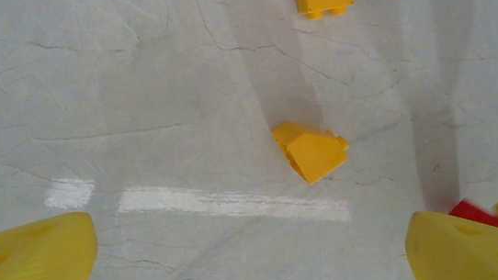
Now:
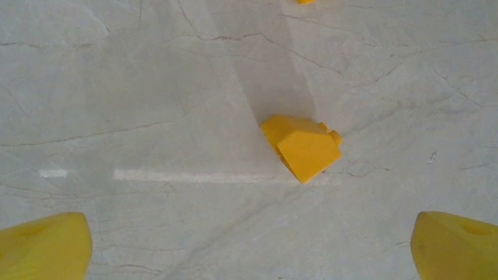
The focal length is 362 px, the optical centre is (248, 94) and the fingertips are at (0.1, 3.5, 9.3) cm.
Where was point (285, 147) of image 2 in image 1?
[294, 148]
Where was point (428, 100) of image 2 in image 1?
[430, 114]
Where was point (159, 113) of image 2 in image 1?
[179, 115]
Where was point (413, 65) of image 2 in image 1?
[416, 80]
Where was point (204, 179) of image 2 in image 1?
[218, 180]
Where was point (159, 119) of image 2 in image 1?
[179, 121]
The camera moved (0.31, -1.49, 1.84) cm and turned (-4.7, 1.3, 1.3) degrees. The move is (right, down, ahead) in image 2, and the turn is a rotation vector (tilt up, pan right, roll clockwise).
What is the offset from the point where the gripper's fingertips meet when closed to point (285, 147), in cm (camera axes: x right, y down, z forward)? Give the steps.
In image 1: (294, 148)
Lens distortion: small
Corrected for the turn = (294, 148) rotated by (4.7, -1.3, -1.3) degrees = (286, 117)
Disparity in y = 117 - 147 = -30 px
Pixels from centre = 117 - 94 = 23 px
Depth = (focal length * move down - pixels from centre * move ahead) / disparity = (362 * (-1.49) - 23 * 1.84) / (-30) = (-539.38 - 42.32) / (-30) = -581.7 / (-30) = 19.4 cm
Right of the camera = (x - centre x) * depth / focal length = (285 - 248) * 19.4 / 362 = 2.0 cm
Down from the camera = (y - centre y) * depth / focal length = (147 - 94) * 19.4 / 362 = 2.8 cm
From the fingertips = (right, down, depth) - fingertips = (2.0, 2.8, 19.4) - (0.1, 3.5, 9.3) = (1.9, -0.7, 10.1) cm
Between the fingers? no
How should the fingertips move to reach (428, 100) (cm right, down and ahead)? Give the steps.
In image 1: (430, 114)
Lens distortion: small
Corrected for the turn = (430, 114) rotated by (4.7, -1.3, -1.3) degrees = (420, 80)
Disparity in y = 80 - 100 = -20 px
Pixels from centre = 80 - 94 = -14 px
Depth = (focal length * move down - pixels from centre * move ahead) / disparity = (362 * (-1.49) - (-14) * 1.84) / (-20) = (-539.38 - (-25.76)) / (-20) = -513.62 / (-20) = 25.7 cm
Right of the camera ~ 13.0 cm
Down from the camera ~ 0.4 cm
From the fingertips = (right, down, depth) - fingertips = (13.0, 0.4, 25.7) - (0.1, 3.5, 9.3) = (12.9, -3.1, 16.4) cm
Between the fingers? no
